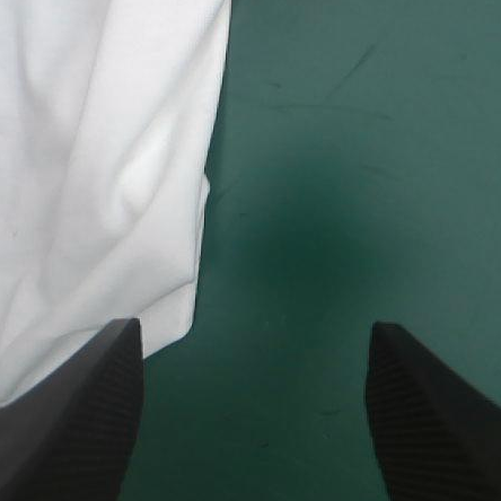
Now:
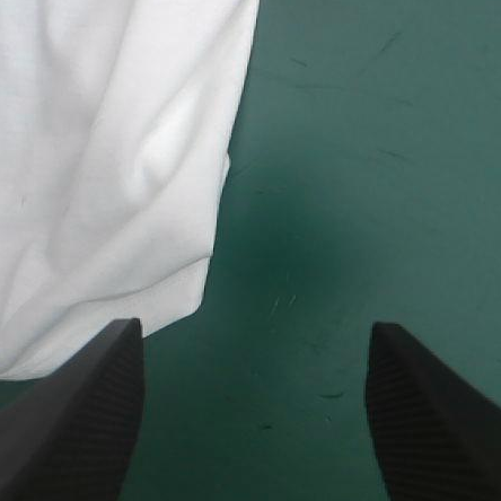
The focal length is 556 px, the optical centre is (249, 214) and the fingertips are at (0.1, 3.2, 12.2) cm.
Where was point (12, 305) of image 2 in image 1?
[8, 336]
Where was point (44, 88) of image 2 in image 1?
[28, 126]
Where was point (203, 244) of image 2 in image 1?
[186, 269]
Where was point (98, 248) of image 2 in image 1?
[83, 279]
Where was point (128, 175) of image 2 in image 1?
[105, 207]
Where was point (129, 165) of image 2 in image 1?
[106, 198]
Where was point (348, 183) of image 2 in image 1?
[332, 200]
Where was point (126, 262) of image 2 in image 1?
[111, 291]
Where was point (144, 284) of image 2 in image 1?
[132, 312]
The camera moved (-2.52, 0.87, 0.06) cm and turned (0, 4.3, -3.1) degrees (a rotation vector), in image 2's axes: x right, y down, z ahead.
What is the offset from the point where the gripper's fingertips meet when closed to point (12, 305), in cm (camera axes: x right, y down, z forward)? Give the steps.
Match in image 1: (8, 336)
Lens distortion: small
With the camera's turn undone = (8, 336) rotated by (0, -4.3, 3.1) degrees = (-50, 326)
Shift in x = -50 - 12 = -62 px
Pixels from centre = -50 - 249 = -299 px
Depth = (focal length × move right - pixels from centre × move ahead) / shift = (556 × (-2.52) - (-299) × 0.06) / (-62) = (-1401.12 - (-17.94)) / (-62) = -1383.18 / (-62) = 22.3 cm
Right of the camera = (x - centre x) × depth / focal length = (12 - 249) × 22.3 / 556 = -9.5 cm
Down from the camera = (y - centre y) × depth / focal length = (305 - 214) × 22.3 / 556 = 3.6 cm
From the fingertips = (right, down, depth) - fingertips = (-9.5, 3.6, 22.3) - (0.1, 3.2, 12.2) = (-9.6, 0.4, 10.1) cm
Between the fingers? no
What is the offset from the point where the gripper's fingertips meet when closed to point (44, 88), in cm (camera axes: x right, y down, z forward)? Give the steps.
Match in image 1: (28, 126)
Lens distortion: small
With the camera's turn undone = (28, 126) rotated by (0, -4.3, 3.1) degrees = (-17, 110)
Shift in x = -17 - 44 = -61 px
Pixels from centre = -17 - 249 = -266 px
Depth = (focal length × move right - pixels from centre × move ahead) / shift = (556 × (-2.52) - (-266) × 0.06) / (-61) = (-1401.12 - (-15.96)) / (-61) = -1385.16 / (-61) = 22.7 cm
Right of the camera = (x - centre x) × depth / focal length = (44 - 249) × 22.7 / 556 = -8.4 cm
Down from the camera = (y - centre y) × depth / focal length = (88 - 214) × 22.7 / 556 = -5.1 cm
From the fingertips = (right, down, depth) - fingertips = (-8.4, -5.1, 22.7) - (0.1, 3.2, 12.2) = (-8.5, -8.3, 10.5) cm
Between the fingers? no
